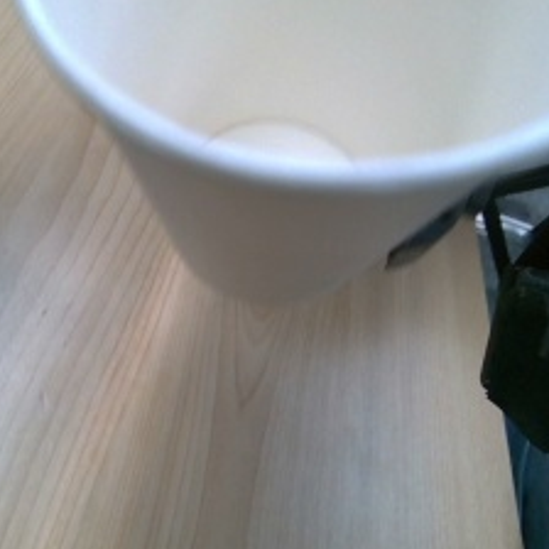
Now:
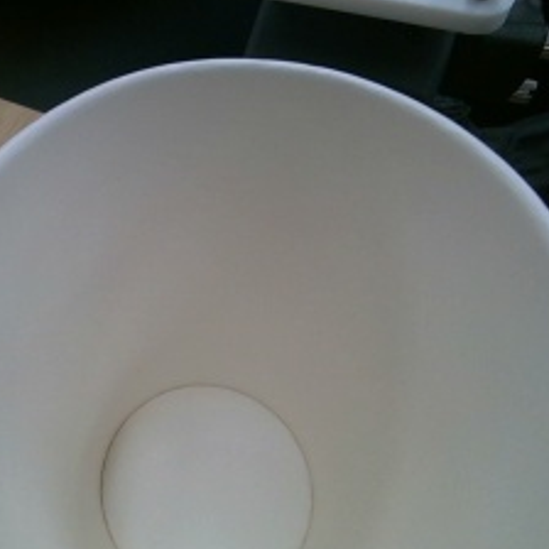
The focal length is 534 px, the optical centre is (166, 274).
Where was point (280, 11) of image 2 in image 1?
moved
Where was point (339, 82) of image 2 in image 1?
out of view
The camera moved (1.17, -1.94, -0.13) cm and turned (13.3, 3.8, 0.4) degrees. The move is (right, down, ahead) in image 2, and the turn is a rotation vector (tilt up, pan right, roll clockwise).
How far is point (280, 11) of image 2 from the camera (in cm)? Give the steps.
Match in image 1: it moved, so can't triangulate
Estimated depth: about 12.4 cm
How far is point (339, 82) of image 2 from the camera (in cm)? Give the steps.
Match in image 1: out of view, so can't triangulate
Estimated depth: about 7.6 cm
